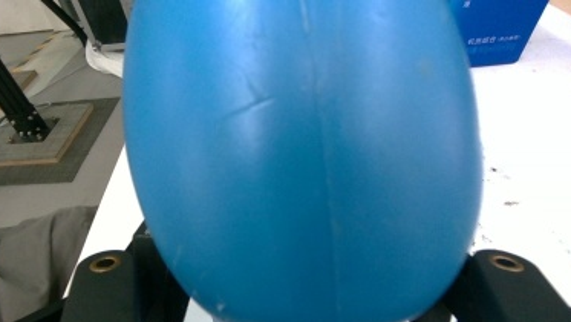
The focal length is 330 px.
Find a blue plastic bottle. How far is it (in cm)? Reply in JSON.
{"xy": [303, 147], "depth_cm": 4.8}
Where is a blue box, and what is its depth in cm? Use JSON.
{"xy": [498, 22], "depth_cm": 30.2}
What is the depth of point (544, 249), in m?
0.19
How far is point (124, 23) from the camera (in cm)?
178.5
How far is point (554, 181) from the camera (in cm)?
22.4
